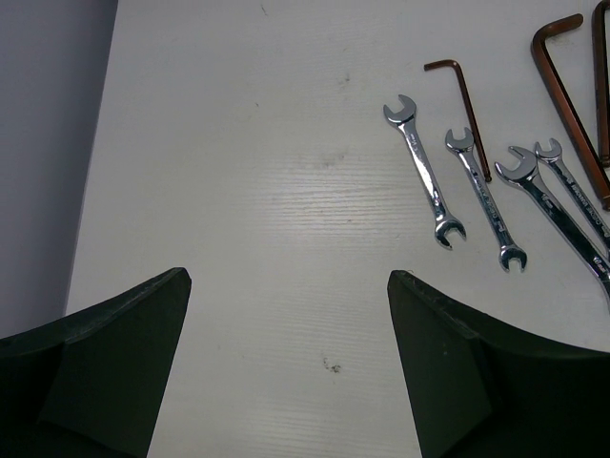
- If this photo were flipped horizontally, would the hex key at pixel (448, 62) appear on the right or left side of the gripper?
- Left.
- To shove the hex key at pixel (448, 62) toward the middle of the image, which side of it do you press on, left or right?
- Right.
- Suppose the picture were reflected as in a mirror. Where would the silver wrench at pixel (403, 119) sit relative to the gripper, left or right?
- Left.
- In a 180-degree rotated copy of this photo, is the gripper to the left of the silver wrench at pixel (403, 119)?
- No.
